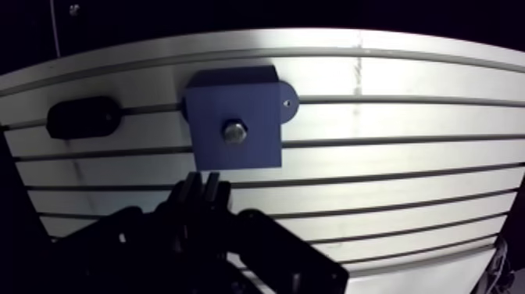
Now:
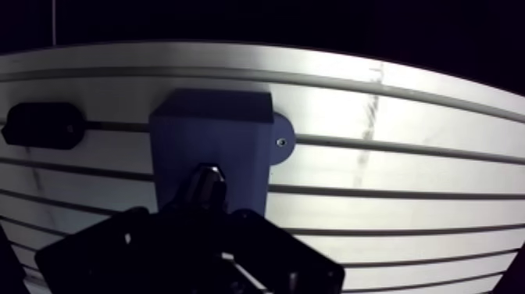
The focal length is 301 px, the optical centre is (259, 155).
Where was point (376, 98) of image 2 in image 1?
[359, 59]
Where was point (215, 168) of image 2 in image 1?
[239, 125]
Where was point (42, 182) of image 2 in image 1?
[82, 171]
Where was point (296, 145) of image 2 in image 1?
[300, 105]
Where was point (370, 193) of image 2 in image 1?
[368, 141]
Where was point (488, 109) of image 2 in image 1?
[461, 59]
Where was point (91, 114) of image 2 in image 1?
[126, 102]
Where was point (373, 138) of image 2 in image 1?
[362, 93]
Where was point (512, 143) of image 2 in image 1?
[489, 87]
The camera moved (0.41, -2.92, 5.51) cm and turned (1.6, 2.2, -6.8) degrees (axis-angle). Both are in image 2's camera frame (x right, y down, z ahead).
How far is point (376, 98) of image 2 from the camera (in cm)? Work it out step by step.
Same point in image 1: (359, 59)
Lens distortion: too large to triangulate
Depth ≈ 23.0 cm
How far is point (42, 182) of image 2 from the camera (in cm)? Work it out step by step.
Same point in image 1: (82, 171)
Lens distortion: too large to triangulate
Depth ≈ 27.5 cm
